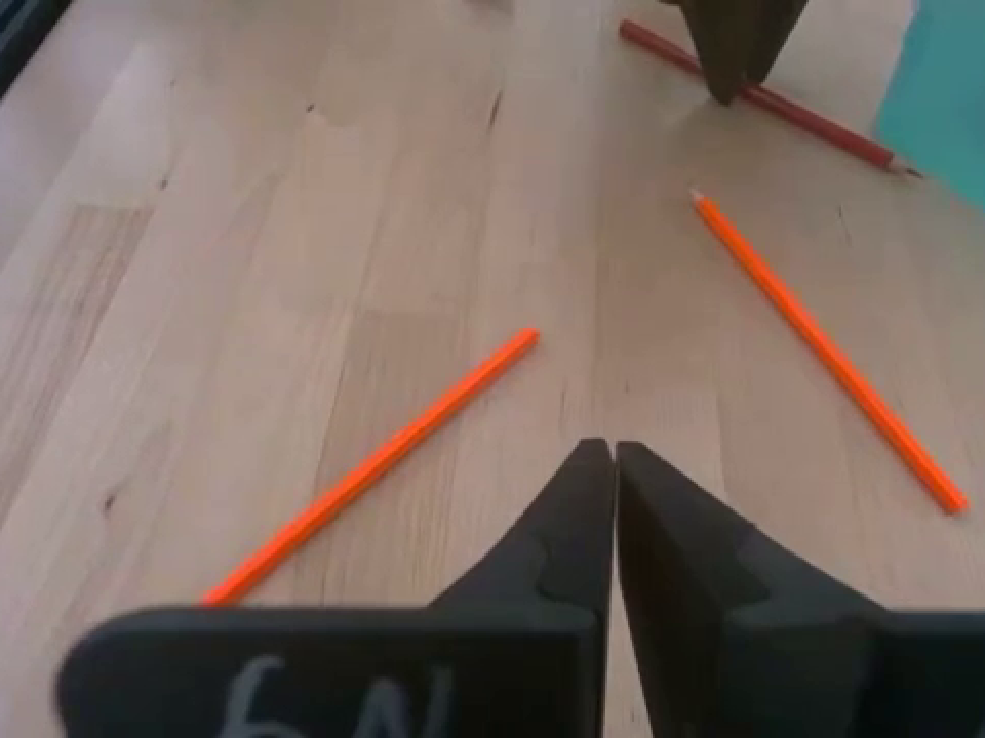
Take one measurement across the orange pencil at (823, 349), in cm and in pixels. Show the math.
Physical span ≈ 16.8 cm
Edge pixels: (692, 194), (961, 511)
Span in pixels = √((961 - 692)² + (511 - 194)²) = 416 px
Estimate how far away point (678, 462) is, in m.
0.238
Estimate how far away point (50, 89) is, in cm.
32.3
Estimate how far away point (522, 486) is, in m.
0.230
